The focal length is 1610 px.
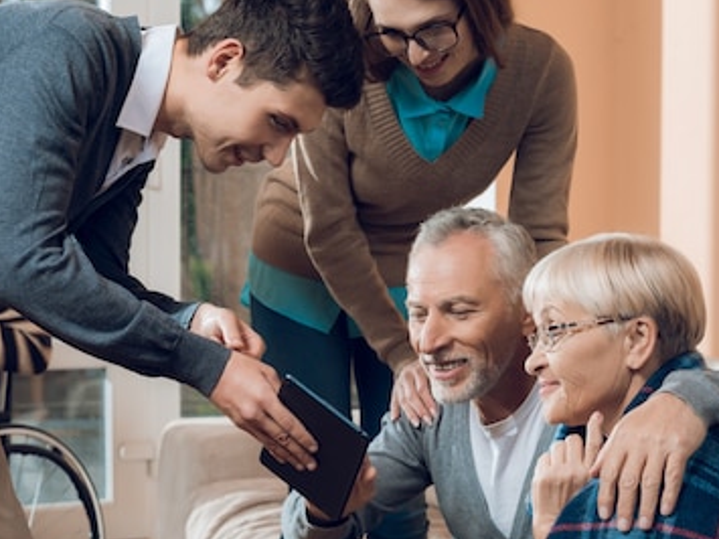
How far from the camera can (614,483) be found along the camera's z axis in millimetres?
1523

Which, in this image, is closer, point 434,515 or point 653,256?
point 653,256

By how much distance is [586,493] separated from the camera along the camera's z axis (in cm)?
155

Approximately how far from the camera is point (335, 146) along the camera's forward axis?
2.67 m

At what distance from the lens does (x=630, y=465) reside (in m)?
1.51

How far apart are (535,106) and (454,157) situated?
157mm

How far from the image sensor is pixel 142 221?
14.6ft

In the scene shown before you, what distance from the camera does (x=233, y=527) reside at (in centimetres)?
347

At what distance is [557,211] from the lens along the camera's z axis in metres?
2.68

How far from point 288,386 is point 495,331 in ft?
1.27

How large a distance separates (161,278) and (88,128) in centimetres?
246

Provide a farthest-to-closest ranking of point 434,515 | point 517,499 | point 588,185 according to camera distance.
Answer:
point 588,185 → point 434,515 → point 517,499

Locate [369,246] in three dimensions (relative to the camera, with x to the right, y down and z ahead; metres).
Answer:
(0.02, -0.04, 2.80)

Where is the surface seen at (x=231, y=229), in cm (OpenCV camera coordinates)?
(-36, -11, 460)

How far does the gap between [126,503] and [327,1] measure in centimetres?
268

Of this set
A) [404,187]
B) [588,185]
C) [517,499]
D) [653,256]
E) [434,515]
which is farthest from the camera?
[588,185]

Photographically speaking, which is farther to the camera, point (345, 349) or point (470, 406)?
point (345, 349)

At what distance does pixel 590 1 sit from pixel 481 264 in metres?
2.55

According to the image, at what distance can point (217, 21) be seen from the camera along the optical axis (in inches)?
80.6

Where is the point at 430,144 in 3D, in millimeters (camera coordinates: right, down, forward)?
(116, -205, 2658)

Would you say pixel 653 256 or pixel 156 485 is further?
pixel 156 485

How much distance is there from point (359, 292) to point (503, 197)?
208 centimetres

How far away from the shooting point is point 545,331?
70.3 inches
